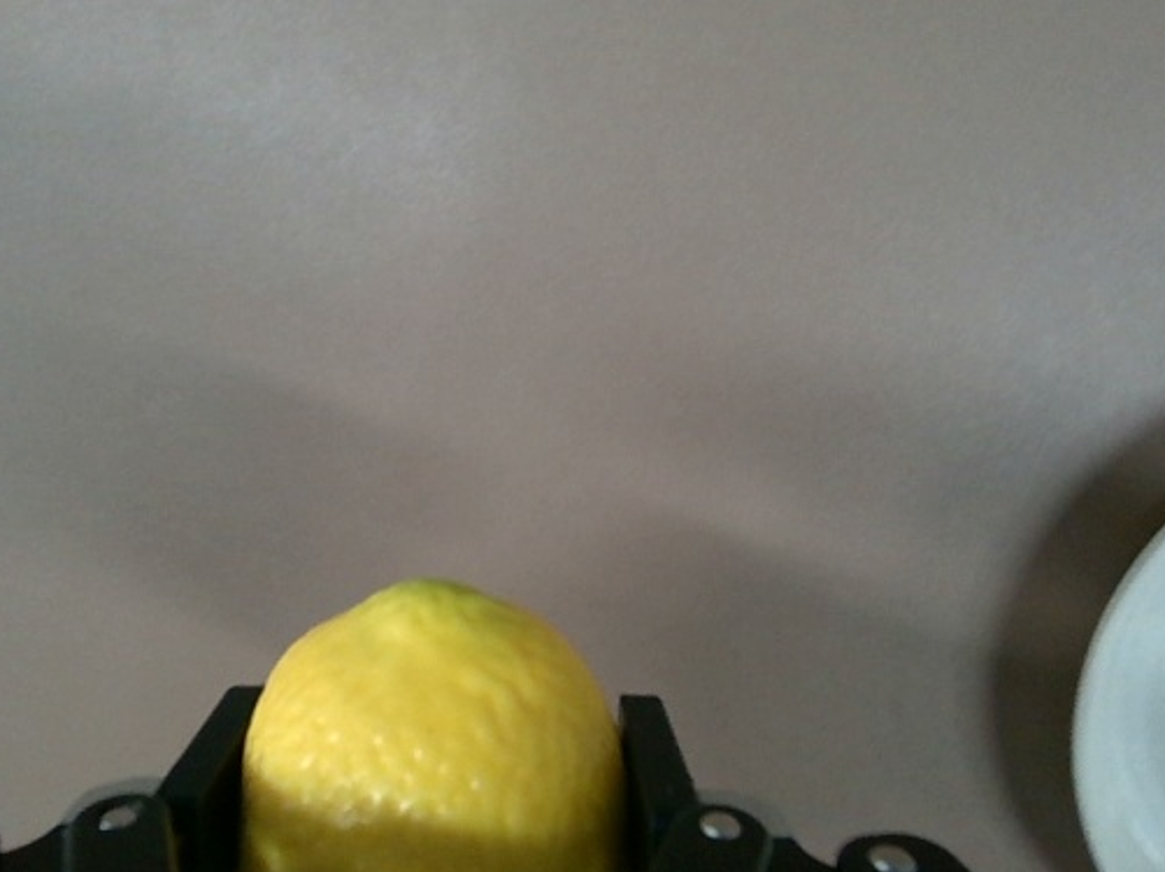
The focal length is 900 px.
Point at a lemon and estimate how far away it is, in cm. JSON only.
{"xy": [433, 752], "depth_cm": 12.0}
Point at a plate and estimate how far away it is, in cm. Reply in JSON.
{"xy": [1156, 694], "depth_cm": 25.6}
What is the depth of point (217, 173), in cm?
27.8
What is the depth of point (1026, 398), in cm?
25.7
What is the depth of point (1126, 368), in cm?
25.2
